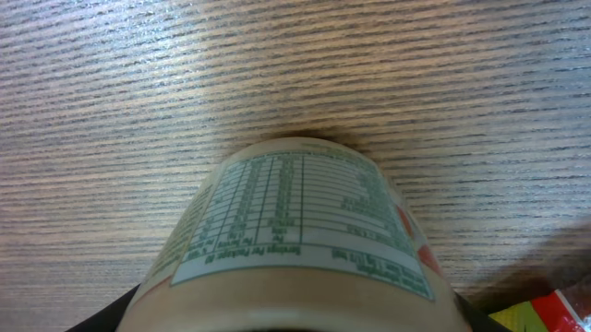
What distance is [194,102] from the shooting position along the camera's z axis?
0.300 ft

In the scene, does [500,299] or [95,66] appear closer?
[95,66]

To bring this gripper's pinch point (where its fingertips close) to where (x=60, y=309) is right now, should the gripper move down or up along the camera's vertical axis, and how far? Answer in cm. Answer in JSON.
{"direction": "down", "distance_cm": 3.8}

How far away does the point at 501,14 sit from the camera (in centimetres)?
7.1

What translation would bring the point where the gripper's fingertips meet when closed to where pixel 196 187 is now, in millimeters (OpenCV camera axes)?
(-34, -27, 11)

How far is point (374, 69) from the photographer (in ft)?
0.264

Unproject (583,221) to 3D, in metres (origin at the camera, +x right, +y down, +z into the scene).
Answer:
(0.091, 0.018, 0.093)

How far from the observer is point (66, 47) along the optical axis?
8.8cm

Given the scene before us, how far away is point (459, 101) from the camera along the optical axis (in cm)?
8.1

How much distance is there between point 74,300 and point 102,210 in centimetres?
6.5

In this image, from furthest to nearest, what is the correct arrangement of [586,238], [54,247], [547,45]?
[54,247] → [586,238] → [547,45]

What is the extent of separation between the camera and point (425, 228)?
0.332 ft

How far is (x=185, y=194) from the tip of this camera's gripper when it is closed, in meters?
0.047

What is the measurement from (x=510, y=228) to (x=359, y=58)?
2.94 inches

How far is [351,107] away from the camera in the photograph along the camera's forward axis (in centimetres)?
8.6

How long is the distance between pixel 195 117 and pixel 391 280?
0.235ft

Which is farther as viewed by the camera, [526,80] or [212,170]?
[212,170]

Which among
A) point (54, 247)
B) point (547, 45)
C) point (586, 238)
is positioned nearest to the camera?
point (547, 45)

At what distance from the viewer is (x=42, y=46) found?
0.089m

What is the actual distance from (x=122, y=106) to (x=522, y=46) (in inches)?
4.48

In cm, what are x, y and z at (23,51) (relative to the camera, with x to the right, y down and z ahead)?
(-8.2, -3.5, 9.0)

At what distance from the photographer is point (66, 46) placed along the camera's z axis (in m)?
0.088

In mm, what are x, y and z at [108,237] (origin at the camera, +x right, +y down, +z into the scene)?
(-76, 30, 122)

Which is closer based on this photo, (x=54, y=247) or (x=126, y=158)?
(x=126, y=158)

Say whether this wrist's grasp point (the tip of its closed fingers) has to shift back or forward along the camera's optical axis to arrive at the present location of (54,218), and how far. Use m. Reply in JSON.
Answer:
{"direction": "forward", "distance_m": 0.027}

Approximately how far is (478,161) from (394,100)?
0.032 meters

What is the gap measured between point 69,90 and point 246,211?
7.6 centimetres
